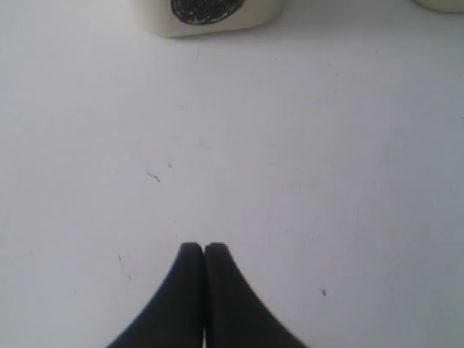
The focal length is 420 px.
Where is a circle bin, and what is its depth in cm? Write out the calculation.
Location: (171, 6)
Opposite edges: (132, 6), (282, 6)
Size in the image = 282 − 132 = 150 px
Actual size ≈ 14.6 cm
Depth = focal length × actual size ÷ size in the image = 420 × 14.6 ÷ 150 = 40.9 cm
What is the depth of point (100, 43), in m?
0.420
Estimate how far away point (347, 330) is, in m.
0.264
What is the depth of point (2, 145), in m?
0.349
